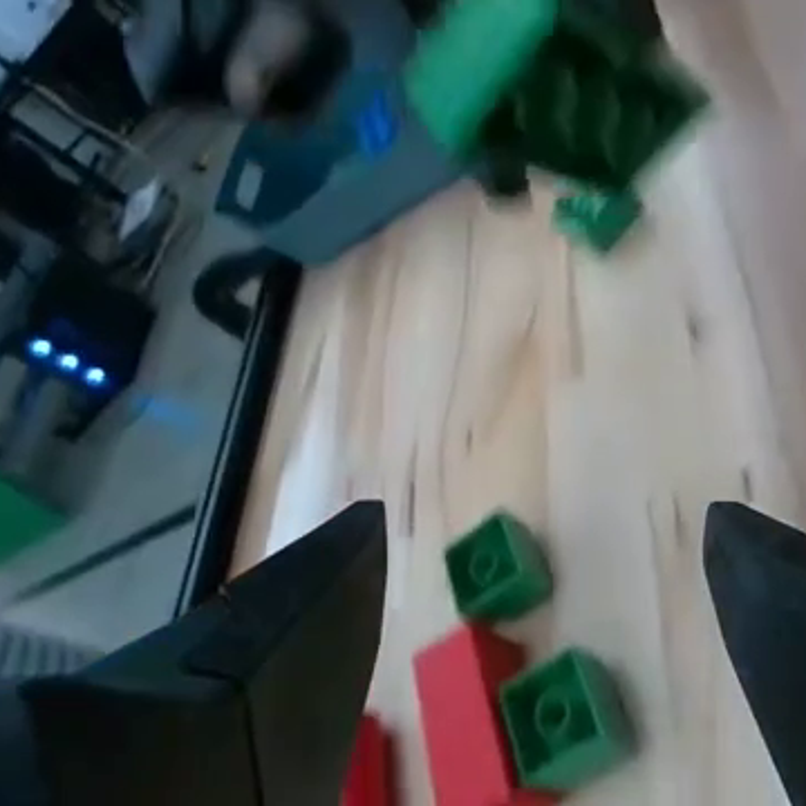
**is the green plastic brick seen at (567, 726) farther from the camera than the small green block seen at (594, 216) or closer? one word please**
closer

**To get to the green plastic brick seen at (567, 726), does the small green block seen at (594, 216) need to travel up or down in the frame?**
down

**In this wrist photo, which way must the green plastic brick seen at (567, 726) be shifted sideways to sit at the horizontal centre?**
left

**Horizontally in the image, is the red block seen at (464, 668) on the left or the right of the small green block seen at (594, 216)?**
left

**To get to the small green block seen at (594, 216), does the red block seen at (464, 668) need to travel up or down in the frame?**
up

